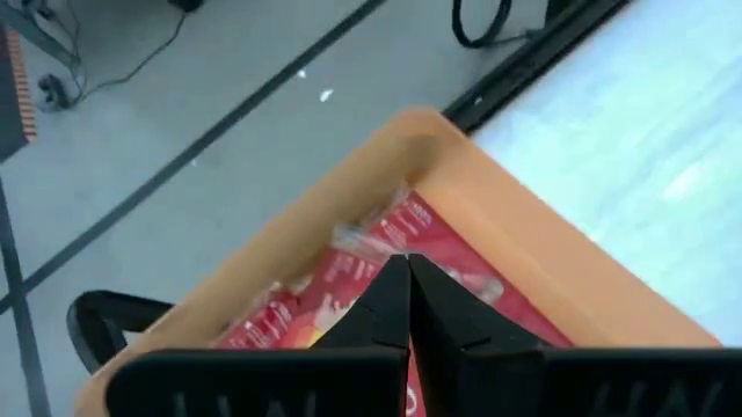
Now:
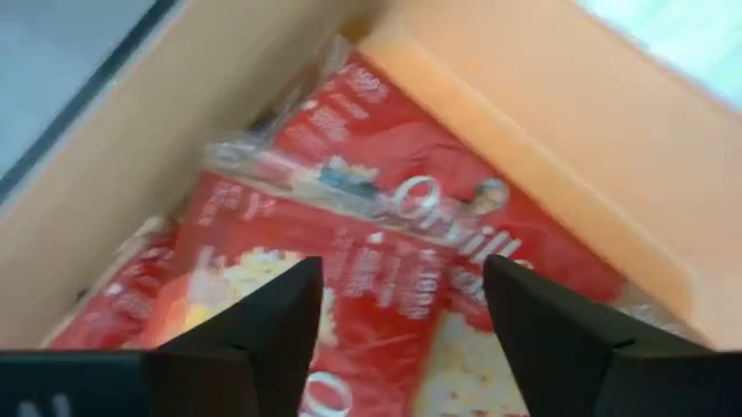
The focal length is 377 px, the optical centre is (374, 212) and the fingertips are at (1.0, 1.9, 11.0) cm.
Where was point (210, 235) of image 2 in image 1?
[331, 287]
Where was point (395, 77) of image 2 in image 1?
[437, 211]
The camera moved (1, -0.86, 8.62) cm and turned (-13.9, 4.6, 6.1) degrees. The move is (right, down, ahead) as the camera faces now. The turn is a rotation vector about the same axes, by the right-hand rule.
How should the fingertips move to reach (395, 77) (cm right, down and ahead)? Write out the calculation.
In image 1: (437, 211)
Lens distortion: small
With the camera's turn undone = (437, 211) rotated by (13.9, -4.6, -6.1) degrees = (402, 113)
Parallax in y = 113 - 77 = 36 px
Pixels from centre = 113 - 212 = -99 px
Depth = (focal length × move down - pixels from centre × move ahead) / parallax = (377 × (-0.86) - (-99) × 8.62) / 36 = (-324.22 - (-853.38)) / 36 = 529.16 / 36 = 14.7 cm
Right of the camera = (x - centre x) × depth / focal length = (395 - 374) × 14.7 / 377 = 0.8 cm
Down from the camera = (y - centre y) × depth / focal length = (77 - 212) × 14.7 / 377 = -5.3 cm
From the fingertips = (right, down, depth) - fingertips = (0.8, -5.3, 14.7) - (1.0, 1.9, 11.0) = (-0.2, -7.2, 3.7) cm
Between the fingers? no
